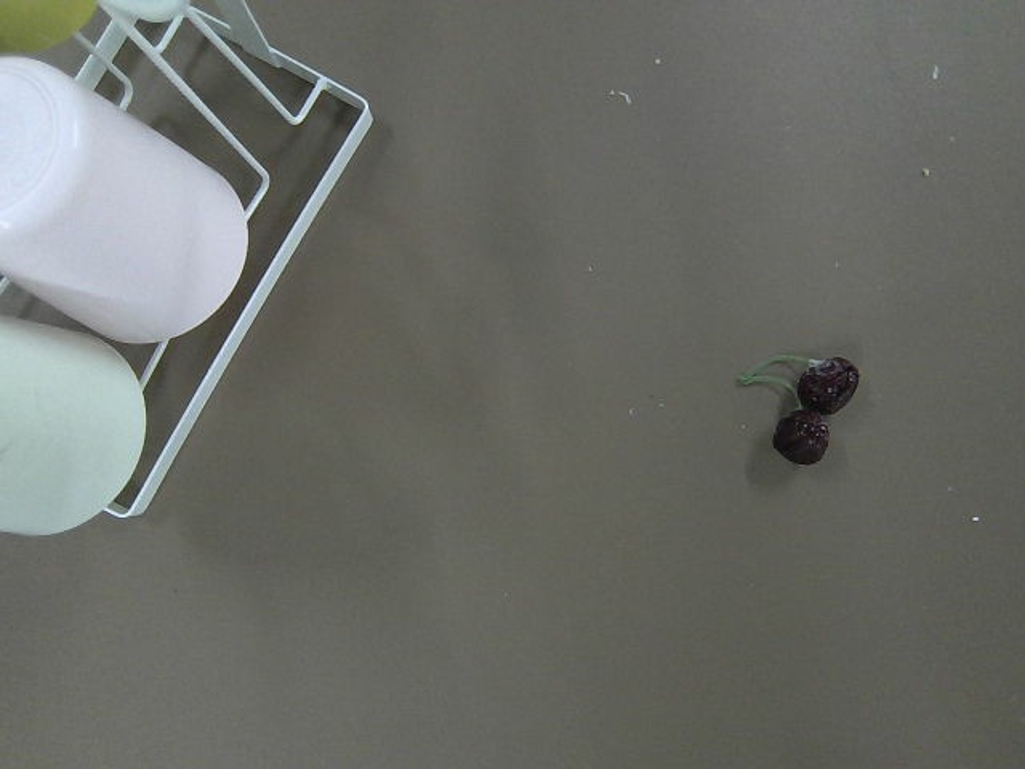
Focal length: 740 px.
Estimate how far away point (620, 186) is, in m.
0.376
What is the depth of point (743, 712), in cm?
35.4
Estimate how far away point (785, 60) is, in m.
0.386
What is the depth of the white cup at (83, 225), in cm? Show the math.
True size ≈ 6.4 cm
Edges: (38, 297), (147, 125)
Apparent size = √((147 - 38)² + (297 - 125)²) = 204 px
Distance = focal length × true size / apparent size = 740 × 6.4 / 204 = 23.2 cm
